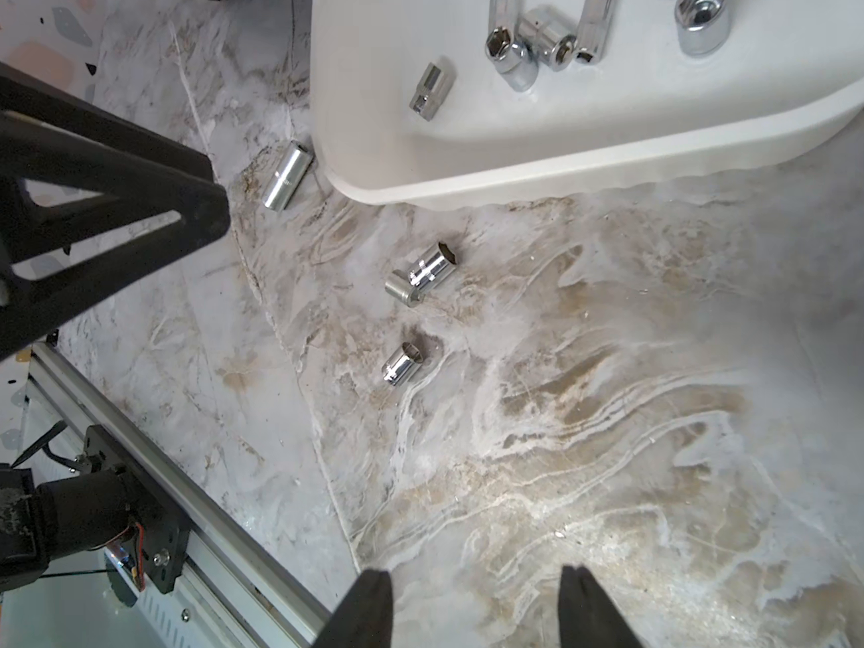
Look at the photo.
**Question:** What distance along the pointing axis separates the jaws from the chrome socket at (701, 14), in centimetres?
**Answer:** About 15.1 cm.

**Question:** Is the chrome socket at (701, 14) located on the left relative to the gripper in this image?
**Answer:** No.

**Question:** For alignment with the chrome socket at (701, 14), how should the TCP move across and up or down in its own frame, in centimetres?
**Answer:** Right by 8.8 cm, up by 11.6 cm.

